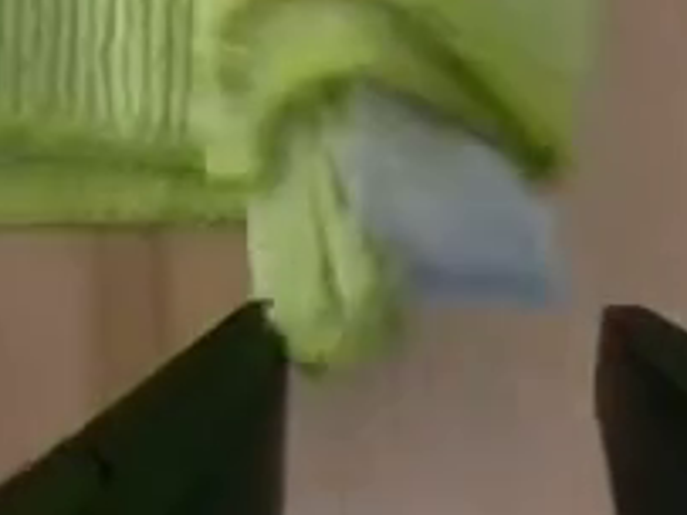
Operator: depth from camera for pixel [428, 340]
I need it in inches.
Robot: about 5.2 in
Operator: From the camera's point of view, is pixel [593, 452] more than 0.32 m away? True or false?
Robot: false
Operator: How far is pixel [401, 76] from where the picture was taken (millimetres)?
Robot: about 101 mm
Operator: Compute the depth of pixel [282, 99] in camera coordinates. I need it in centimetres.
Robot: about 10.2 cm
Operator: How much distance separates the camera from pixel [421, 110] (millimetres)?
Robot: about 103 mm
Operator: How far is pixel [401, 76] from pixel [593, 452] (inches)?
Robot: about 2.5 in
